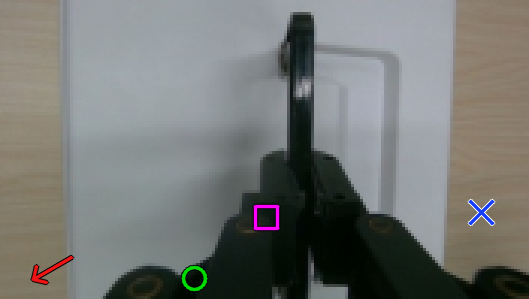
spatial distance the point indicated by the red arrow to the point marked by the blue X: 46.1 centimetres
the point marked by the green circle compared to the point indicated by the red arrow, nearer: the point marked by the green circle
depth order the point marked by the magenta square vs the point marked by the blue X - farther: the point marked by the blue X
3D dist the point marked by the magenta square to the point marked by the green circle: 2.3 centimetres
